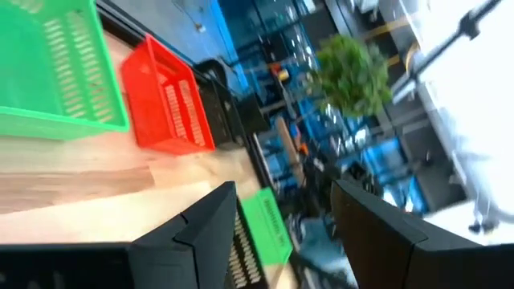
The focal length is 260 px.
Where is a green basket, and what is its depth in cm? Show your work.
Location: (270, 236)
Edges: (256, 195), (279, 263)
Apparent size = sqrt((279 - 256)^2 + (263 - 195)^2) = 72 px
Physical size ≈ 14.1 cm
Depth = focal length * physical size / apparent size = 260 * 14.1 / 72 = 50.9 cm
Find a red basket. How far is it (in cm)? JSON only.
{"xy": [145, 73], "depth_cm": 32.8}
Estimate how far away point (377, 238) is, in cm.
7.0
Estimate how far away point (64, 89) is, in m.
0.24
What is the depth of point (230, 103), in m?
0.66
